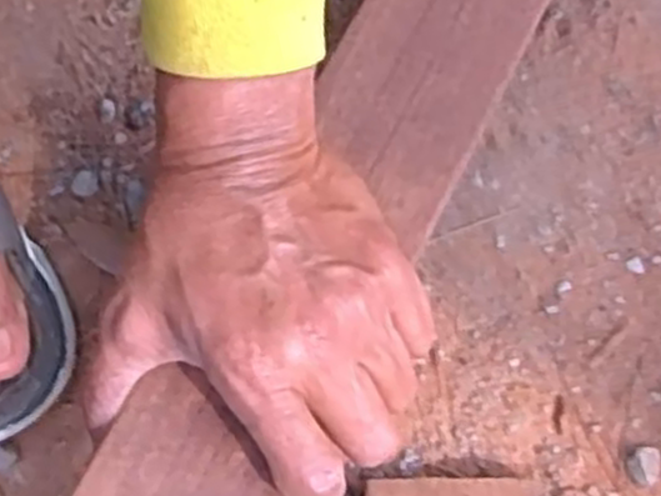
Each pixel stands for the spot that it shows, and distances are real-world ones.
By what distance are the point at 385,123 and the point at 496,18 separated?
0.209 feet

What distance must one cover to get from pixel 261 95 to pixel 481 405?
0.504 feet

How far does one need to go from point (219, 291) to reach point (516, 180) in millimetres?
162

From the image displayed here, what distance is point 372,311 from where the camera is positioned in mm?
311

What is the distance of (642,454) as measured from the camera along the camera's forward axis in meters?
0.368

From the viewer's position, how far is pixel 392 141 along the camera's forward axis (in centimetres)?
36.4

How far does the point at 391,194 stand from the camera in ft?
1.163

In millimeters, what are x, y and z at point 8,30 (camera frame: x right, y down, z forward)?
(-143, -96, 435)

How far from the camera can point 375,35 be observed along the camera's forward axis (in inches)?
15.13

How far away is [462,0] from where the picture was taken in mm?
392

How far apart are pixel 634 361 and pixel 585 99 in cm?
11.6

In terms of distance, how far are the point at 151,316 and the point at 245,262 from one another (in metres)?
0.036

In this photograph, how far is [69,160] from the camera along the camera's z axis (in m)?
0.411

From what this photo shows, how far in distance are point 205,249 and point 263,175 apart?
3.1 cm

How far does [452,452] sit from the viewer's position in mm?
373

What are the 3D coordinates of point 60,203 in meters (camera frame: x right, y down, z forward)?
(-0.114, -0.018, 0.405)

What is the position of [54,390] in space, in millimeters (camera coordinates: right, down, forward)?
(-107, 55, 366)

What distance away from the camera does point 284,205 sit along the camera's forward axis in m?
0.313
